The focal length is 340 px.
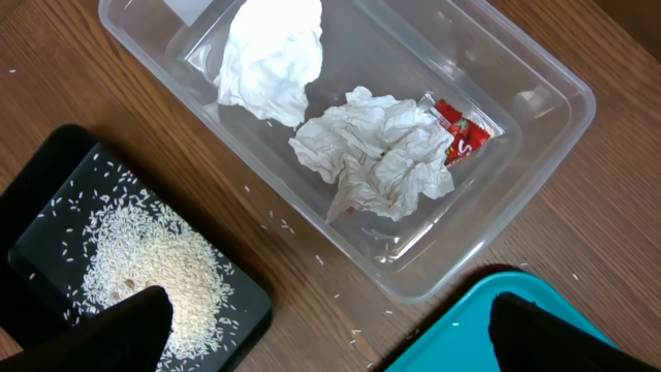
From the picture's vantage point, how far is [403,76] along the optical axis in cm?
32.1

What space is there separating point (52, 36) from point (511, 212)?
0.473 m

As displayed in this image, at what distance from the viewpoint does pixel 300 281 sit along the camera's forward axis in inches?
12.75

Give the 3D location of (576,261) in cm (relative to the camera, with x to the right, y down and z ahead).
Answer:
(22.5, 6.9, 30.5)

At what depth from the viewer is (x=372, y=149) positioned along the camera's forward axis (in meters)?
0.282

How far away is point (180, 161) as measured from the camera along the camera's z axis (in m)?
0.339

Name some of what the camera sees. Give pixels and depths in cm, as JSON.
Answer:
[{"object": "red-and-white wrapper", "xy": [462, 130], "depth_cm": 27.8}, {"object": "tub", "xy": [537, 76], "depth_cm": 23.0}, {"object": "black tray", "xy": [243, 298], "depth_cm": 32.5}]

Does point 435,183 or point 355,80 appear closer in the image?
point 435,183

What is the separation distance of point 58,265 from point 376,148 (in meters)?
0.341

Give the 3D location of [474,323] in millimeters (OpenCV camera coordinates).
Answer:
(131, 126, 307)

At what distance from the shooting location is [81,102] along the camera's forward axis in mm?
351

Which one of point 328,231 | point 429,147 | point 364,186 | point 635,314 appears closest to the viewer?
point 328,231

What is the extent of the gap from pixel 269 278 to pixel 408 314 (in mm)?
137

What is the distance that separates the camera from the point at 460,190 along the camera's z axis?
314 millimetres

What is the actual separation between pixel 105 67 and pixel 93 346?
377 millimetres

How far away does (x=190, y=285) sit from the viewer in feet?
1.077

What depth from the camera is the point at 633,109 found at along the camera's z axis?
0.308m

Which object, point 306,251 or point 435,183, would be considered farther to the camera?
point 306,251
